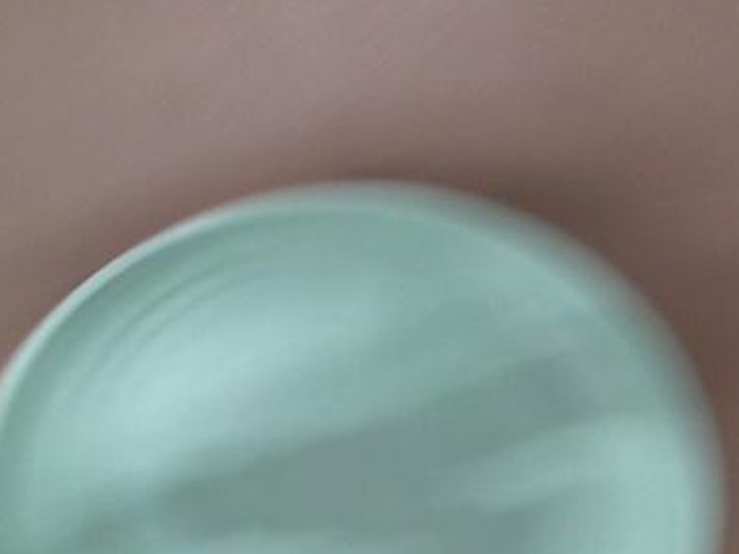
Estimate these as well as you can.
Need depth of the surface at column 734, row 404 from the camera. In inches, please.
Maybe 8.4 inches.
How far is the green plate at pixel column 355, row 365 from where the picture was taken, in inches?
I'd say 8.0 inches.
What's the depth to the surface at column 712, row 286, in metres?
Approximately 0.205 metres.
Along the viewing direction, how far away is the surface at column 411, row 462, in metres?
0.210 metres from the camera.
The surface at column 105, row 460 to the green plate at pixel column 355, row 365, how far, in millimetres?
Estimated: 74 millimetres.
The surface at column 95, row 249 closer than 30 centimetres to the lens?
Yes
